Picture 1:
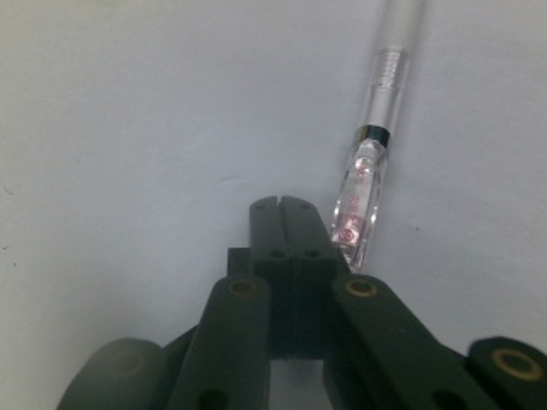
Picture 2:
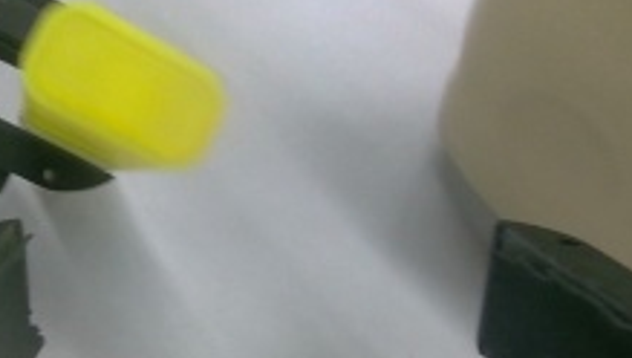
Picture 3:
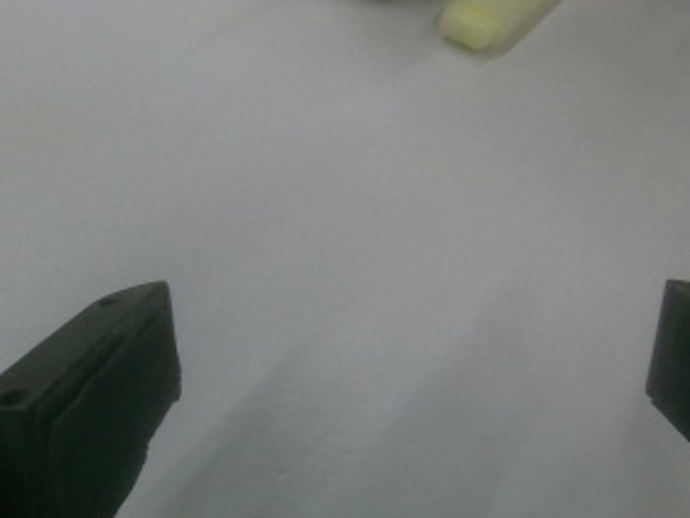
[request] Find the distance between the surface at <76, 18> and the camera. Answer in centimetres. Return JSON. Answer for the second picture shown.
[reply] {"answer_cm": 9.6}
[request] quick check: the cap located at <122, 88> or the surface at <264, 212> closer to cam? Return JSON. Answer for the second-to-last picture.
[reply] {"answer": "cap located at <122, 88>"}
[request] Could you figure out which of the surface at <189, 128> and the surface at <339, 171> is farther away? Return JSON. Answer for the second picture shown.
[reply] {"answer": "surface at <339, 171>"}
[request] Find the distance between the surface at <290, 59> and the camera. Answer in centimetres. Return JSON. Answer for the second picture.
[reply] {"answer_cm": 20.8}
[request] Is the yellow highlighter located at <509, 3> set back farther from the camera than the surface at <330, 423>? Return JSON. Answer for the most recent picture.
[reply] {"answer": true}
